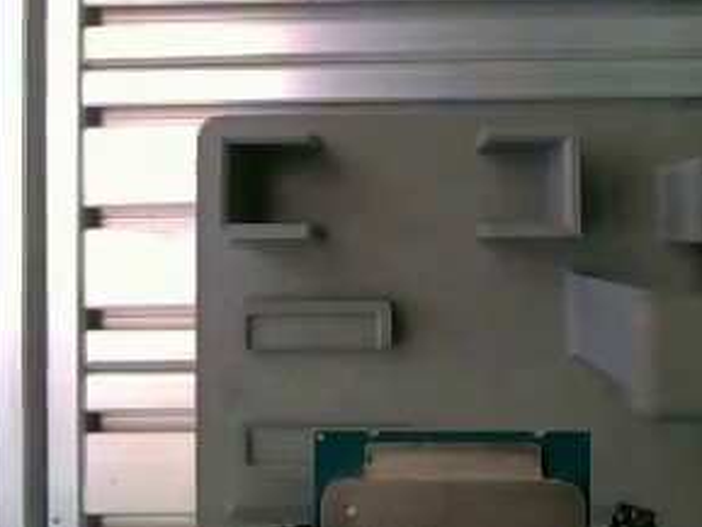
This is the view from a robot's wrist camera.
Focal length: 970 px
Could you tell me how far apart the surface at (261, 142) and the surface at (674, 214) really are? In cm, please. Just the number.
15
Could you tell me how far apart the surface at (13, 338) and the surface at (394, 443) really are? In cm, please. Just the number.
25
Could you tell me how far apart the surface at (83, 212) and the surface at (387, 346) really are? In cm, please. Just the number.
13
